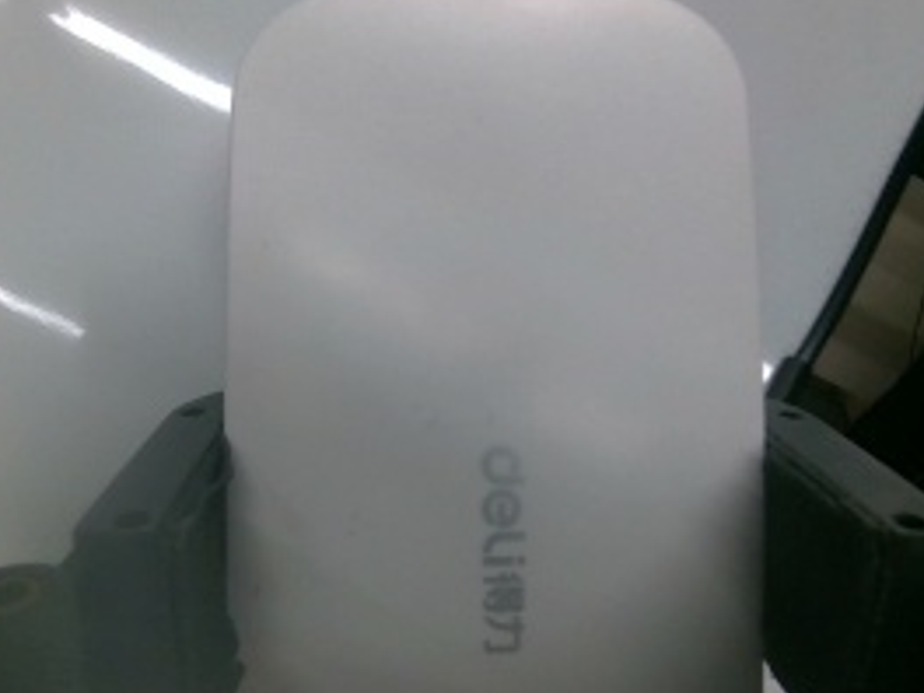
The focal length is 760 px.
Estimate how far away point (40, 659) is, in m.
0.06
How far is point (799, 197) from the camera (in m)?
0.12
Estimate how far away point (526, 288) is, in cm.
8.5
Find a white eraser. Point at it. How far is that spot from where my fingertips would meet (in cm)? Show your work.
Where the fingertips would meet: pixel (471, 439), depth ≈ 11.2 cm
White eraser: pixel (495, 411), depth ≈ 8.4 cm
Ahead = object depth − fingertip depth = 8.4 − 11.2 = -2.8 cm
Right of the fingertips ≈ 0.0 cm
Down from the fingertips ≈ -0.5 cm
Distance = √(ahead² + right² + down²) = √((-2.8)² + 0.0² + (-0.5)²) = 2.8 cm
